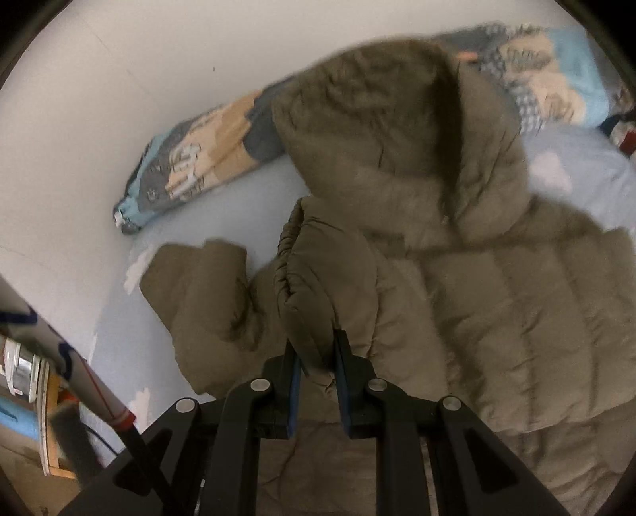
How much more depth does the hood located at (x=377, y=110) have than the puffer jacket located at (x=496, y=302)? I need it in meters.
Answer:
around 0.087 meters
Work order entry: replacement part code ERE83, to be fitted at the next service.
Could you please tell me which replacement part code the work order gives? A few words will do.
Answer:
Part code ERE83
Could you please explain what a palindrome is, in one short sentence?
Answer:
A palindrome is a word or phrase that reads the same forwards and backwards.
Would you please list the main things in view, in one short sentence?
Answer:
There is an olive-brown padded jacket, a pale blue sheet, a rolled patterned fabric, a white wall and a black gripper.
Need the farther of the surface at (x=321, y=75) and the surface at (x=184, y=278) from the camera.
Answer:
the surface at (x=184, y=278)
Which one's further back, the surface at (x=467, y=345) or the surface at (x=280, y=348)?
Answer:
the surface at (x=280, y=348)
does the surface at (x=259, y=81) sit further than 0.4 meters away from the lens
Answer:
yes
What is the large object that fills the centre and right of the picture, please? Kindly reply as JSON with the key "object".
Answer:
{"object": "jacket"}
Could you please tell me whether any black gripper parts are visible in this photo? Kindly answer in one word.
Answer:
Yes
